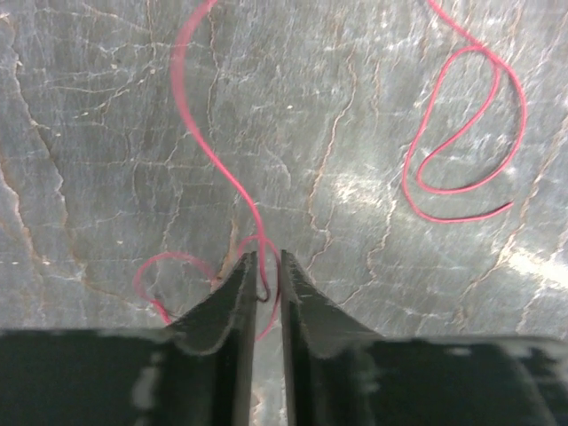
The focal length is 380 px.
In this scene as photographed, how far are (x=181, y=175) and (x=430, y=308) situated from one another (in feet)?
0.44

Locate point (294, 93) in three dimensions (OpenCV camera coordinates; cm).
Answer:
(0.4, -4.7, 15.0)

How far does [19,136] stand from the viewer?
0.497 ft

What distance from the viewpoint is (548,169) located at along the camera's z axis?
164 millimetres

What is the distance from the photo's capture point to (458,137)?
0.16m

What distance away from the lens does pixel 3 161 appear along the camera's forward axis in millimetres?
155

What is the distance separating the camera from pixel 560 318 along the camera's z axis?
19.1 centimetres

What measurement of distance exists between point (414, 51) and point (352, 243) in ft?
0.27

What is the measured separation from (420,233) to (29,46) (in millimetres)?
176

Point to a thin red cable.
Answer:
(197, 133)

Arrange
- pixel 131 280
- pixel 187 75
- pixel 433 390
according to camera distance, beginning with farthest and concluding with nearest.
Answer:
pixel 131 280 > pixel 187 75 > pixel 433 390

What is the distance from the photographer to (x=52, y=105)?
14.8 centimetres

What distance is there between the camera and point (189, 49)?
0.14m

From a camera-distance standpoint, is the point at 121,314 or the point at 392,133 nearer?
the point at 392,133

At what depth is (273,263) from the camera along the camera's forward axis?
0.576ft

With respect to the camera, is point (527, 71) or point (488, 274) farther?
point (488, 274)

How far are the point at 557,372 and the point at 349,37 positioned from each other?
136 millimetres

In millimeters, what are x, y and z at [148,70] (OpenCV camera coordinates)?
(-52, -55, 145)
